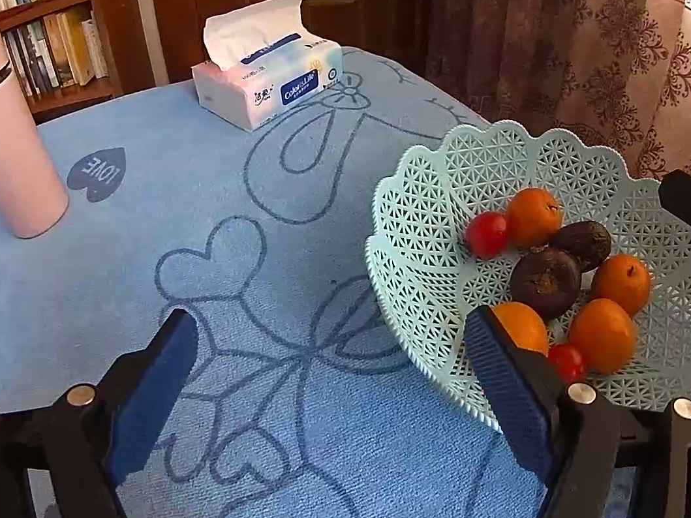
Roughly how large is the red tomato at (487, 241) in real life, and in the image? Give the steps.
Actual span ≈ 2.8 cm
Edges: (487, 211), (487, 258)
Apparent span = 258 − 211 = 47 px
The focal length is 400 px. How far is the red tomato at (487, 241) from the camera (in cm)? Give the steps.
Depth = focal length × actual span ÷ apparent span = 400 × 2.8 ÷ 47 = 23.8 cm
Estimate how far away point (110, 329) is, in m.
0.206
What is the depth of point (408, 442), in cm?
16.2
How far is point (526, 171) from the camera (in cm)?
25.9
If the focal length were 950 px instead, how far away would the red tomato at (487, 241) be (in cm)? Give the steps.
Depth = focal length × actual span ÷ apparent span = 950 × 2.8 ÷ 47 = 56.6 cm
